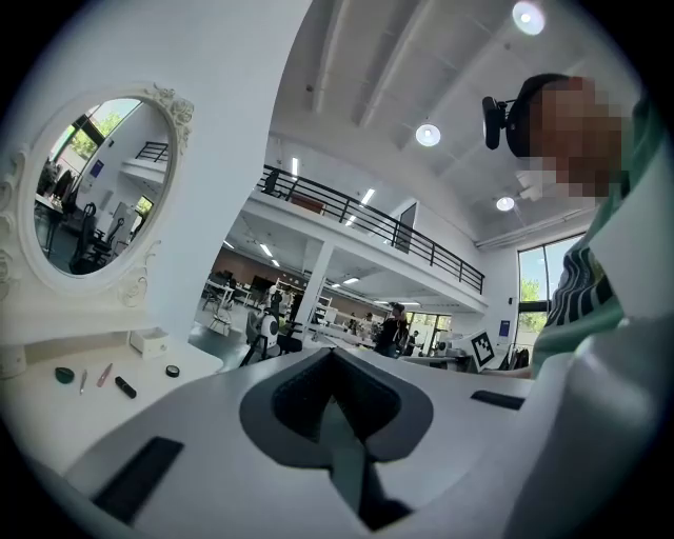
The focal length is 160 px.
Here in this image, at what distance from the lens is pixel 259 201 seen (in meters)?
2.833

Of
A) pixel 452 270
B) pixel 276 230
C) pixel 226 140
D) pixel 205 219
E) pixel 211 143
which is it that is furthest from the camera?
pixel 452 270

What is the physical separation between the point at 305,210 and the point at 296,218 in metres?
0.248

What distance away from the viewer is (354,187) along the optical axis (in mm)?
4950

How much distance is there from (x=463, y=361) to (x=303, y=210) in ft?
10.396

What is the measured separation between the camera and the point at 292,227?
295.5 centimetres

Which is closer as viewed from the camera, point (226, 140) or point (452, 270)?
point (226, 140)

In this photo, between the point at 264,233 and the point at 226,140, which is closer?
the point at 226,140

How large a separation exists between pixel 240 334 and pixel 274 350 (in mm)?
1419

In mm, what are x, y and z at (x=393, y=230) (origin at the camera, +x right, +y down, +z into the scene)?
(1455, -987, 3770)

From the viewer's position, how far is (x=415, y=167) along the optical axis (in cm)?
388.8

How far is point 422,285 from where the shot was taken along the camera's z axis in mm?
3488

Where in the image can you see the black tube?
(126, 387)

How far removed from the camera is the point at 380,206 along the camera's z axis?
5269 mm

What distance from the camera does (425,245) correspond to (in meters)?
3.689

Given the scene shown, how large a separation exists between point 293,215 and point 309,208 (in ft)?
1.387

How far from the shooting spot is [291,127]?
339.3 centimetres

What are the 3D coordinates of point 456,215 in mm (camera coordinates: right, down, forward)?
(3932, -1760, 4270)
